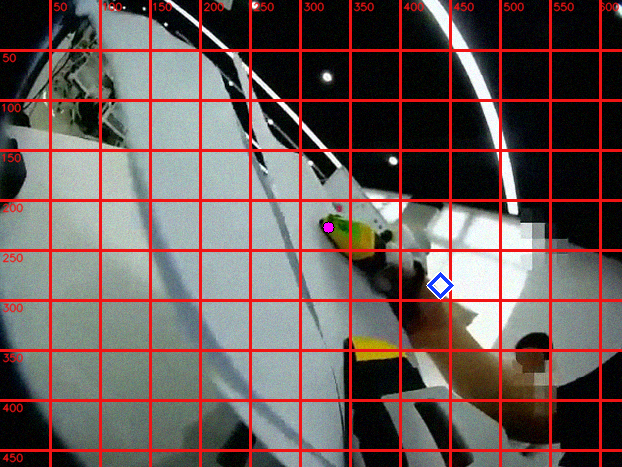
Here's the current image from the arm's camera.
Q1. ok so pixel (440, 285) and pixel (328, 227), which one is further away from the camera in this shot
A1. pixel (440, 285)

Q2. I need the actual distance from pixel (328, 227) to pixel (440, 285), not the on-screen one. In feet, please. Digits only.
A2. 9.2

